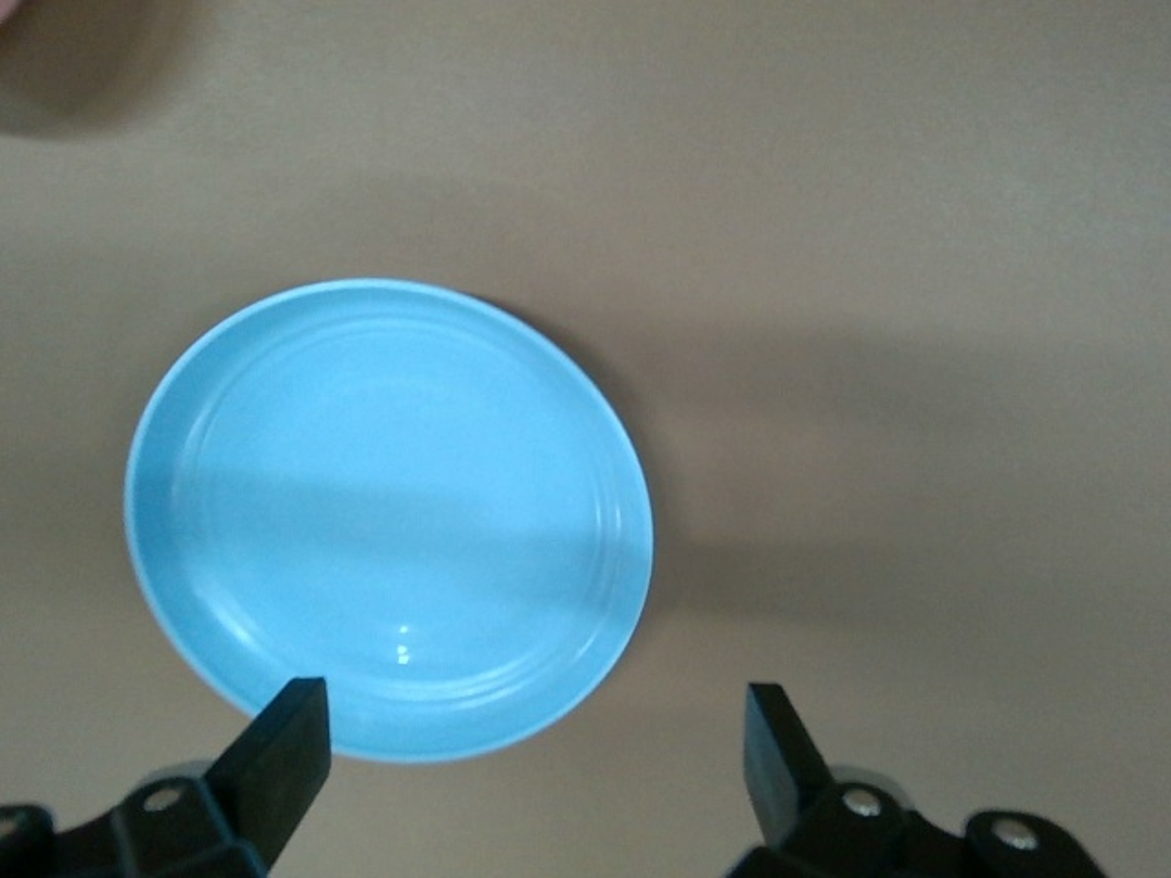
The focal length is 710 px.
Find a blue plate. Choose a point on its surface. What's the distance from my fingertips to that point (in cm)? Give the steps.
Where the fingertips would meet: pixel (543, 699), depth ≈ 16.4 cm
Blue plate: pixel (388, 492), depth ≈ 28.0 cm
Forward = object depth - fingertip depth = 28.0 - 16.4 = 11.6 cm
Right of the fingertips ≈ -6.9 cm
Down from the fingertips ≈ -4.0 cm
Total distance = √(forward² + right² + down²) = √(11.6² + (-6.9)² + (-4.0)²) = 14.1 cm
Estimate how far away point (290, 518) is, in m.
0.28
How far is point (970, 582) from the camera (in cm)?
29.7
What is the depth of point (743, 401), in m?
0.28
